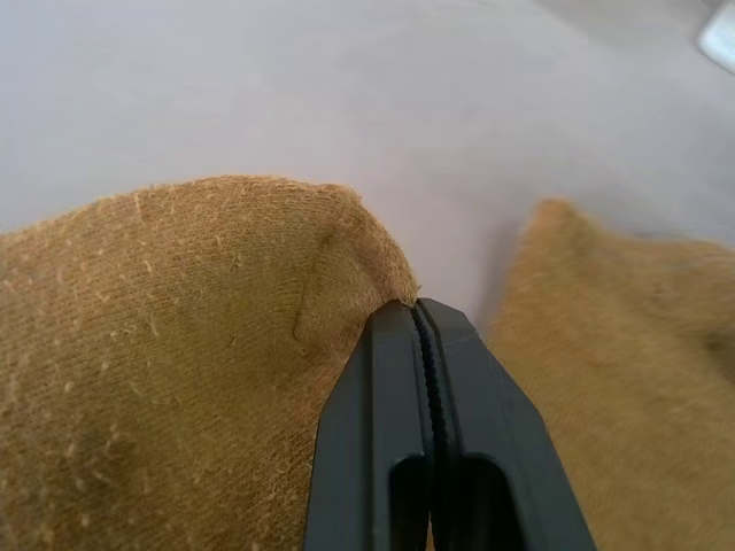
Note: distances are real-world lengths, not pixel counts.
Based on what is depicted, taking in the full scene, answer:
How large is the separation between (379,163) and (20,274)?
0.324 feet

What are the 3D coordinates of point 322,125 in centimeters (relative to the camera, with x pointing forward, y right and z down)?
(14.5, -1.4, -4.8)

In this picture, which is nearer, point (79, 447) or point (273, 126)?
point (79, 447)

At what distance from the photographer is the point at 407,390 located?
6.6 centimetres

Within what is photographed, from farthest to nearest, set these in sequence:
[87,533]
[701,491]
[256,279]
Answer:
[701,491]
[256,279]
[87,533]

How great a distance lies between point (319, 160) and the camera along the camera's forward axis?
134mm

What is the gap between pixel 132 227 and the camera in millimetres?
80

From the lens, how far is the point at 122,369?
6.9cm

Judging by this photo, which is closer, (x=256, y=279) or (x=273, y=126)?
(x=256, y=279)

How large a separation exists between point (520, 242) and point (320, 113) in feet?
0.249

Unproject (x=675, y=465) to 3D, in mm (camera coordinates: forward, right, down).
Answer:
(114, 79, 48)

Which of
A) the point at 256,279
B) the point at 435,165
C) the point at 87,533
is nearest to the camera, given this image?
the point at 87,533

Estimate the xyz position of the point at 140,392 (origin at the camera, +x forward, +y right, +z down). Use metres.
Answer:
(0.070, -0.035, 0.018)

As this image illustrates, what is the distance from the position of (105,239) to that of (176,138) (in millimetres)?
54

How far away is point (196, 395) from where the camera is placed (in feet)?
0.252

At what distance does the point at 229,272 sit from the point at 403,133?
3.60 inches

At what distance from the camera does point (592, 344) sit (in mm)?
118

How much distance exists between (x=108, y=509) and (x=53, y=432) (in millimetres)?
13

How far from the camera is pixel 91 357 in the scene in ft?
0.220

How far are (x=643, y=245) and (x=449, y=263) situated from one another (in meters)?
0.068

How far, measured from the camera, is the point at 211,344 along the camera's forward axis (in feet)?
0.267

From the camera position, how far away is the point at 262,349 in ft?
0.294

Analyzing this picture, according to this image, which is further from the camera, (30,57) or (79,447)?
(30,57)
